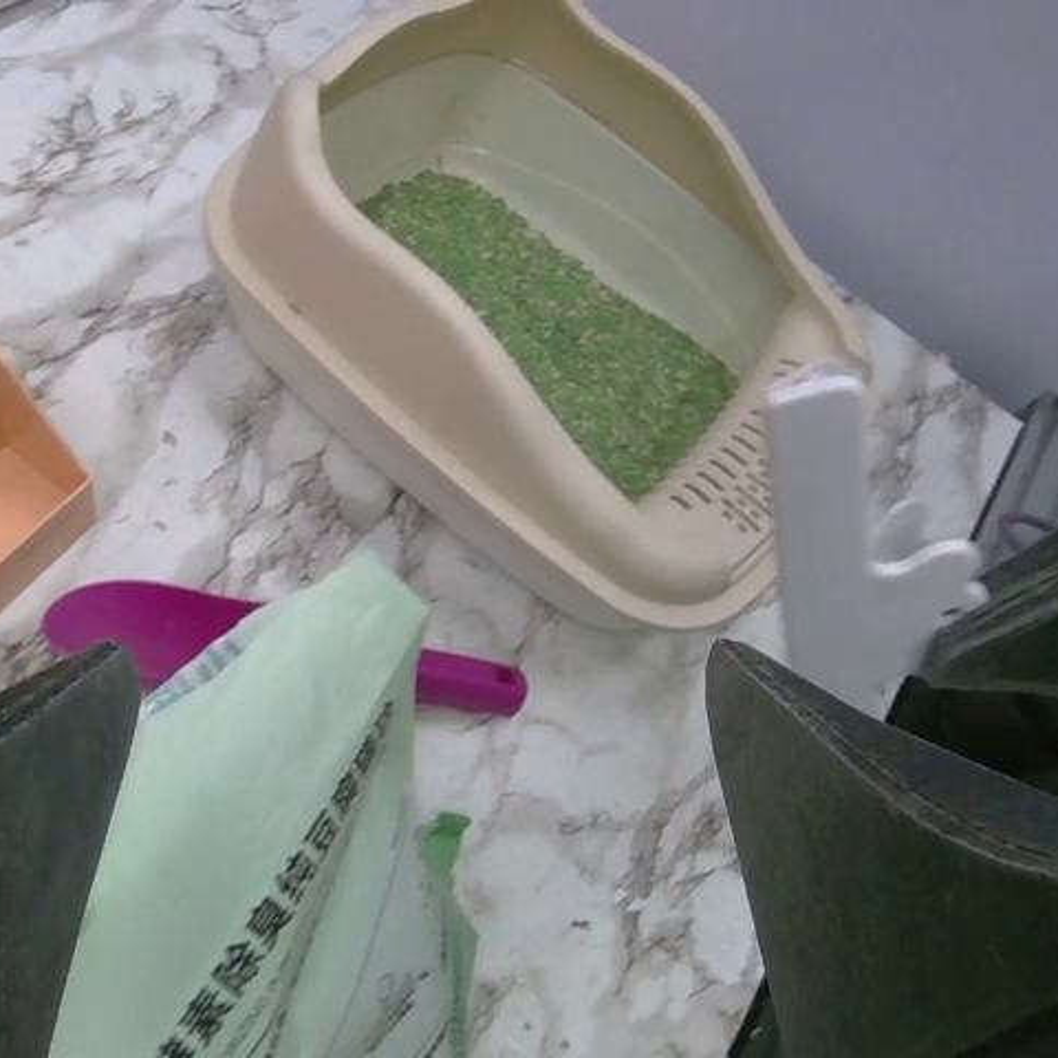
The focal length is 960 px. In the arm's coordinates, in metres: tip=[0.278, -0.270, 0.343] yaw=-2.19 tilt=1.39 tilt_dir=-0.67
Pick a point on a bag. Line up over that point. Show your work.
Bag: pixel (278, 942)
Spot straight below the gripper: (308, 835)
Gap right in the image: about -0.004 m
Gap up in the image: about -0.026 m
Image right, in the arm's axes = (cos(yaw), sin(yaw)) = (cos(-2.19), sin(-2.19)) = (-0.580, -0.814)
Image up, in the arm's axes = (-sin(yaw), cos(yaw)) = (0.814, -0.580)
Move = gap right * image right + gap up * image up = -0.004 * (-0.580, -0.814) + (-0.026) * (0.814, -0.580) = (-0.019, 0.018) m
New position = tip + move = (0.278, -0.270) + (-0.019, 0.018) = (0.259, -0.252) m
Distance to move = sqrt((-0.019)^2 + 0.018^2) = 0.026 m
Lined up before moving (within 0.02 m)? 0.026 >= 0.02, so no
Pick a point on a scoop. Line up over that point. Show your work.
Scoop: pixel (162, 618)
Spot straight below the gripper: (308, 835)
Gap right in the image: about -0.055 m
Gap up in the image: about 0.128 m
Image right, in the arm's axes = (cos(yaw), sin(yaw)) = (cos(-2.19), sin(-2.19)) = (-0.580, -0.814)
Image up, in the arm's axes = (-sin(yaw), cos(yaw)) = (0.814, -0.580)
Move = gap right * image right + gap up * image up = -0.055 * (-0.580, -0.814) + 0.128 * (0.814, -0.580) = (0.136, -0.029) m
New position = tip + move = (0.278, -0.270) + (0.136, -0.029) = (0.414, -0.299) m
Distance to move = sqrt(0.136^2 + (-0.029)^2) = 0.139 m
Lined up before moving (within 0.02 m)? 0.139 >= 0.02, so no
